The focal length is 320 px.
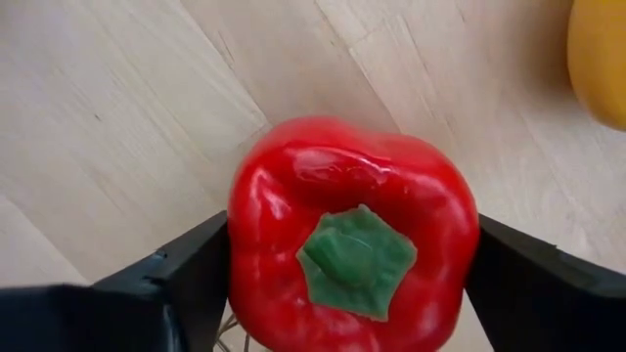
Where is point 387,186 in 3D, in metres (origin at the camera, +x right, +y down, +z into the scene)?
(0.019, 0.003, 0.078)

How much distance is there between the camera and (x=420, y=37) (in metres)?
0.133

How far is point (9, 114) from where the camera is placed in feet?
0.517

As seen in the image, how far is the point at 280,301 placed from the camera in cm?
8.3

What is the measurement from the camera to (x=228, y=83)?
14.5 centimetres

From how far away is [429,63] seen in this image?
0.136 m

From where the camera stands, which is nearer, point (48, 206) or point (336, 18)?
point (336, 18)

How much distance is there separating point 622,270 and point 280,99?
0.611 feet

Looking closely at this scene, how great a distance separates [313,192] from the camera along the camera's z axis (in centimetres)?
8.1

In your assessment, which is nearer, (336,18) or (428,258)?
(428,258)

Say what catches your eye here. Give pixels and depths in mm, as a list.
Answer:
- red bell pepper [352, 235]: 81 mm

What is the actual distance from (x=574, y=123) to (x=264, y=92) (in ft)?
0.456

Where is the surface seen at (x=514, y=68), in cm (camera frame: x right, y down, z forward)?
(8.7, -4.6, 13.4)

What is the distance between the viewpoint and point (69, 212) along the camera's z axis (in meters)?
0.169

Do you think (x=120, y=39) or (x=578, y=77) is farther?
(x=120, y=39)

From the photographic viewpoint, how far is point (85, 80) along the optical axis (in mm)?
150

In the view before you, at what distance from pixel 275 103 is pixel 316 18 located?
41 millimetres

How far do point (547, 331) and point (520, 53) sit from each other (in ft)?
0.377
